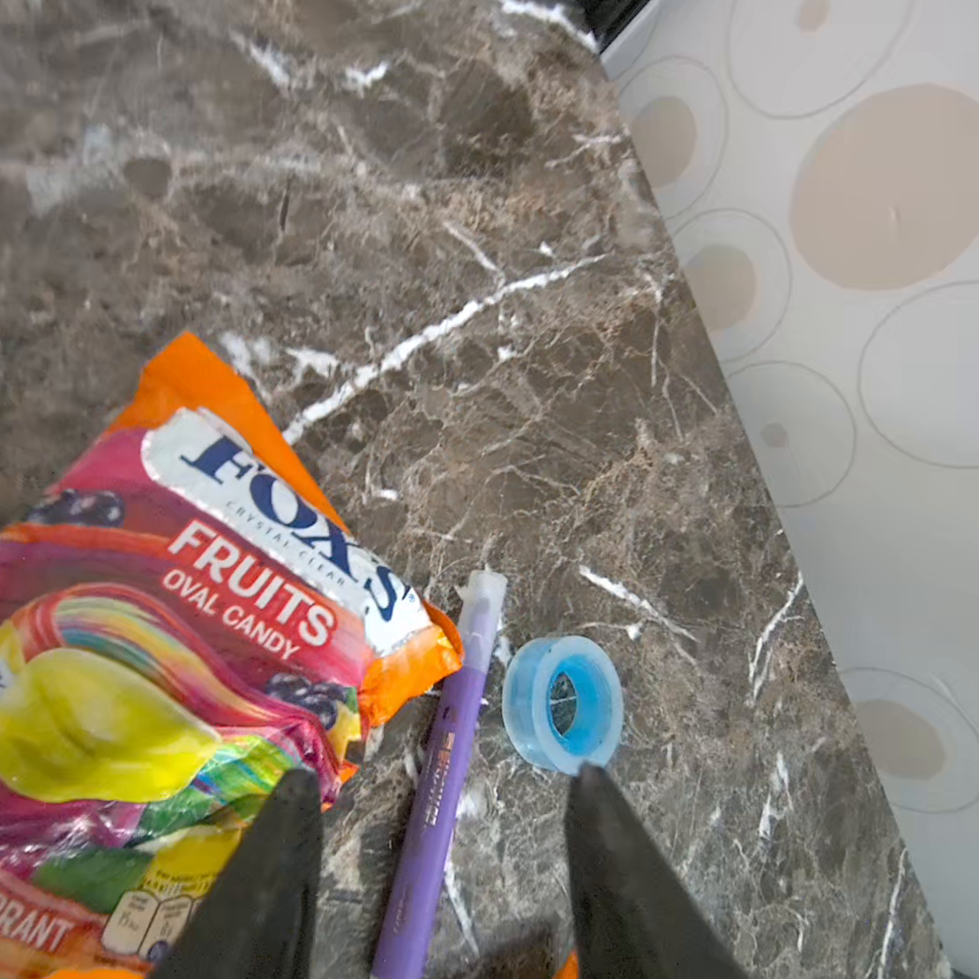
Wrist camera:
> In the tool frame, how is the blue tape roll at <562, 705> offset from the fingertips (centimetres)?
right 4.9, then down 10.1, then forward 11.1
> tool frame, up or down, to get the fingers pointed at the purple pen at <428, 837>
down
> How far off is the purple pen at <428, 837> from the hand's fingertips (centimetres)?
12.3
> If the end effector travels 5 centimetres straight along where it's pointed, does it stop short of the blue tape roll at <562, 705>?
yes
